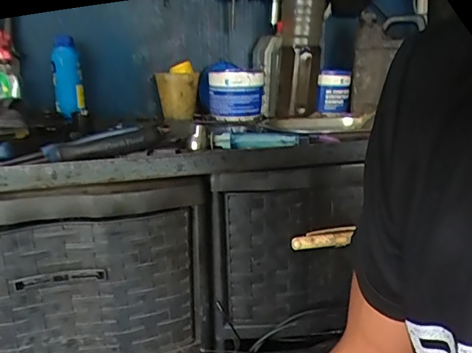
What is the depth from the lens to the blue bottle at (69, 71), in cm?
83.8
